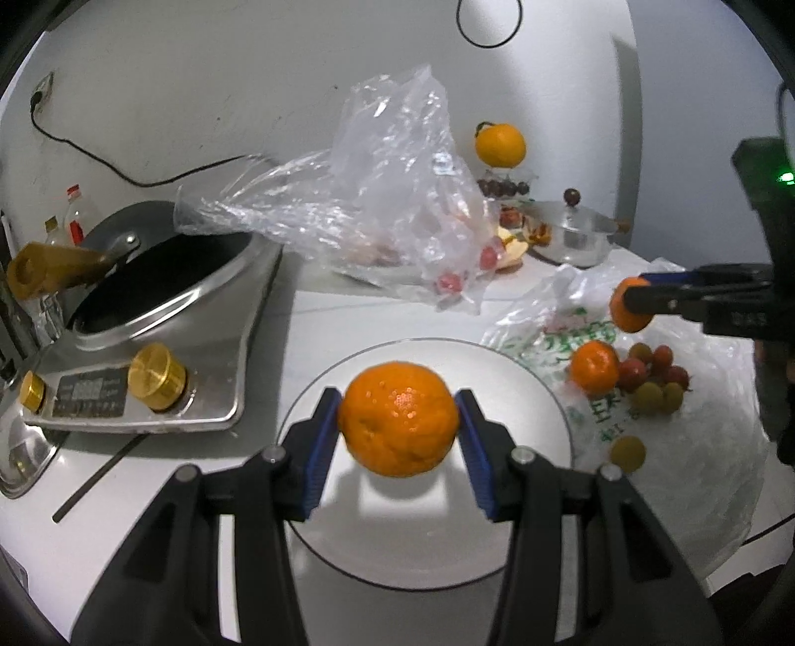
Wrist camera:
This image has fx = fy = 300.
[request] the depth at the white plate seen at (418, 532)?
[reply] 13.8 cm
[request] Does a 8 cm opening suffice to grasp the dimpled orange mandarin seen at (398, 413) across its width?
[reply] yep
[request] please estimate depth for the steel pot seen at (567, 232)
[reply] 36.4 cm
